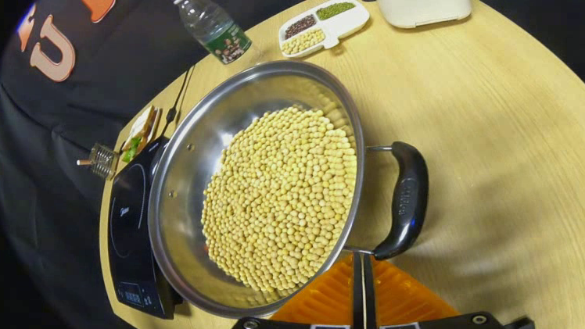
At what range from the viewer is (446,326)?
0.054 metres

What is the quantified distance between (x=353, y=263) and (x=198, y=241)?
20.0cm

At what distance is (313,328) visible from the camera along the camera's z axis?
6.7 cm

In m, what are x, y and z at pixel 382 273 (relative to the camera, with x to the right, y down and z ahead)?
(0.042, 0.062, 0.111)

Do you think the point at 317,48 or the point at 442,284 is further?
the point at 317,48

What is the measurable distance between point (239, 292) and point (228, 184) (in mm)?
129

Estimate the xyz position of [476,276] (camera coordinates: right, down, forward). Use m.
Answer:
(0.114, 0.084, 0.120)

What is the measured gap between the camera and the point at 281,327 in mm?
69

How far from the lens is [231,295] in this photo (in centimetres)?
19.0

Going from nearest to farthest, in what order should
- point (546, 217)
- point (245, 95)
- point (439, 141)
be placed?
1. point (546, 217)
2. point (439, 141)
3. point (245, 95)

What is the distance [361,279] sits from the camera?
10.7 centimetres

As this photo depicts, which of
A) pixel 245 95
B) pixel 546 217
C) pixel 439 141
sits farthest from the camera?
pixel 245 95

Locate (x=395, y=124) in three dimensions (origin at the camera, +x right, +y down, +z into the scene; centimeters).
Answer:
(8.5, -3.9, 20.0)

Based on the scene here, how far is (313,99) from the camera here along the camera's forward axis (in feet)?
0.767

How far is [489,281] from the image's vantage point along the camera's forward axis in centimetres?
11.3

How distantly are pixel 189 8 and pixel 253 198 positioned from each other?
0.293 m

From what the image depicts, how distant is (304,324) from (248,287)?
15.3 cm

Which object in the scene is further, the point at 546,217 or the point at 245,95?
the point at 245,95

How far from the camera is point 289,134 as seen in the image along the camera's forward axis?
0.819 ft

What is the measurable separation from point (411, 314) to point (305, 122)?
206 millimetres

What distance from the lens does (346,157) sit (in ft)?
0.657

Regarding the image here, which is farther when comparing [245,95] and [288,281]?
[245,95]

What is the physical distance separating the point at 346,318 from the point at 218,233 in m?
0.203
